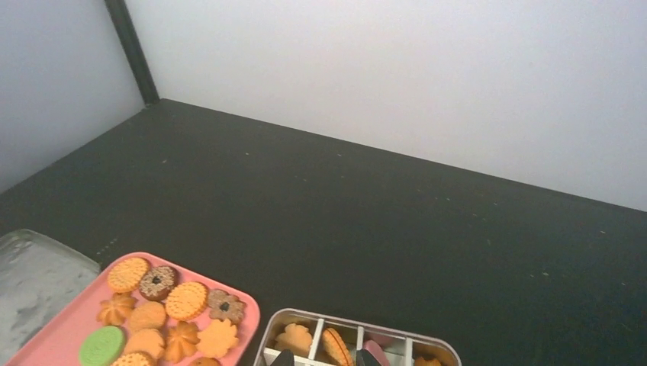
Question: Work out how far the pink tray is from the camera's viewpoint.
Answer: 0.354 m

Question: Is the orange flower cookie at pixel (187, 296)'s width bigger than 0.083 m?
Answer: nope

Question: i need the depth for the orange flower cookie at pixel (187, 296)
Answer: 0.384 m

